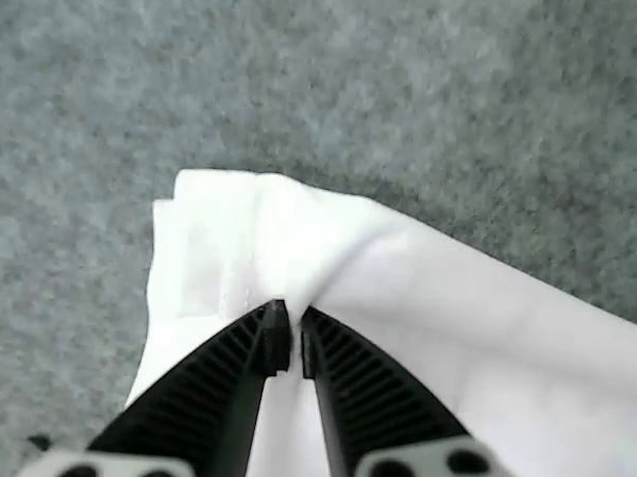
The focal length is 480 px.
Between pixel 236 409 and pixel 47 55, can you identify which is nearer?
pixel 236 409

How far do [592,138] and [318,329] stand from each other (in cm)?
8.4

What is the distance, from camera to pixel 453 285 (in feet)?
0.416

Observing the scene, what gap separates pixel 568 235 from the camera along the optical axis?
5.03 inches

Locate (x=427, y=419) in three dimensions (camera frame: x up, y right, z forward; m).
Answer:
(-0.033, 0.020, 0.087)

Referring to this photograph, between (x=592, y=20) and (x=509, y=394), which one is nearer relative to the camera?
(x=592, y=20)

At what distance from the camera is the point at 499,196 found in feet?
0.409

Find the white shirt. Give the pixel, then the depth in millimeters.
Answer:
[490,337], 132 millimeters

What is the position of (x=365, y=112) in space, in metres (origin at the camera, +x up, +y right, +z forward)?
(0.032, 0.012, 0.120)

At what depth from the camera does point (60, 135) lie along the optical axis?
0.119 metres

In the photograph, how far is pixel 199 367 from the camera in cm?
10.0

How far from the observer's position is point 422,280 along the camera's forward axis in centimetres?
12.6

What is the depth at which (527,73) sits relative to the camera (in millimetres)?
118

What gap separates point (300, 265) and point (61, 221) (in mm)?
64

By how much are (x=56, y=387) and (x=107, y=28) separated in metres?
0.098

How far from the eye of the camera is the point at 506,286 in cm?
12.8

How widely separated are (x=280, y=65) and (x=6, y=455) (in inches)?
5.38
